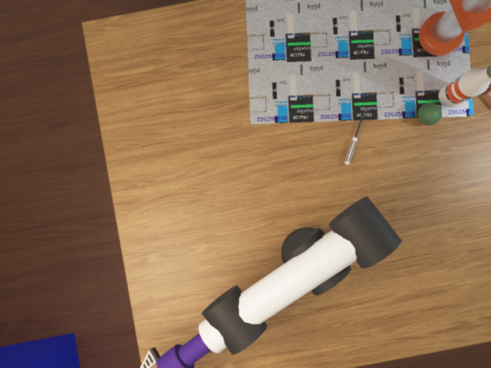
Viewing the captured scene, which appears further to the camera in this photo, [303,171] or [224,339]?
[303,171]

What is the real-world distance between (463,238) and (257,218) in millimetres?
530

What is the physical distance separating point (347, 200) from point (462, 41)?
500 mm

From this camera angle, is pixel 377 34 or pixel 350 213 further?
pixel 377 34

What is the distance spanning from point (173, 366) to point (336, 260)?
422 millimetres

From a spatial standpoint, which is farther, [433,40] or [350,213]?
[433,40]

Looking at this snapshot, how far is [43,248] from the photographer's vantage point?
1953 millimetres

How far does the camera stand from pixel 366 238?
88.3 cm

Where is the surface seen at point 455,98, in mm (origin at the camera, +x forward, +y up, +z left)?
(1131, 209, -512)

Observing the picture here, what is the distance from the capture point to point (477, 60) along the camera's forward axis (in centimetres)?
120.9

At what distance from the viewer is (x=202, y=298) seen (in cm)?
118.2

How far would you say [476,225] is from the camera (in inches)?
46.69

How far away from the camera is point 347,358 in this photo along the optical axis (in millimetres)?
1171

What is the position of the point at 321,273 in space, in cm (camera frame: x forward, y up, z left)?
(92.1, -17.8, -15.0)

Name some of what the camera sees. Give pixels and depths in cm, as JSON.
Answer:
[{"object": "ball", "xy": [430, 113], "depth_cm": 114.6}]

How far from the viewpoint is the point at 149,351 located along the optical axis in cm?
104.4

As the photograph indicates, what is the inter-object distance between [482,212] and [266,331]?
2.073ft

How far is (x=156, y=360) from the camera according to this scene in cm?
103.8
